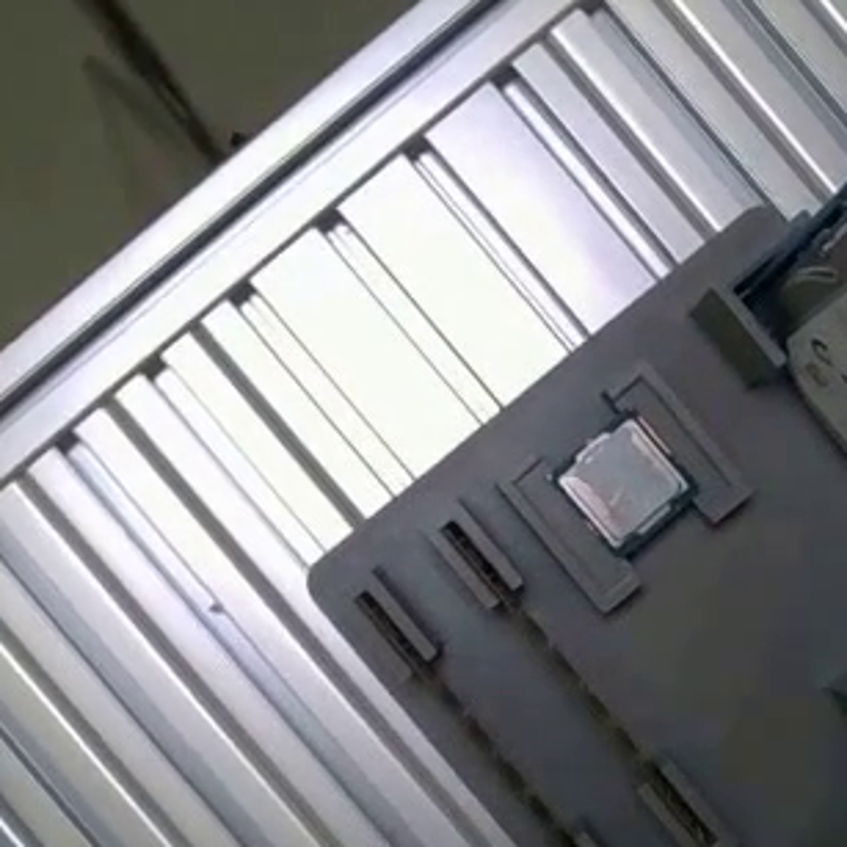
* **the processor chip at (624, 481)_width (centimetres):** 3.4
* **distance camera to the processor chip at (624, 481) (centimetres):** 36.0
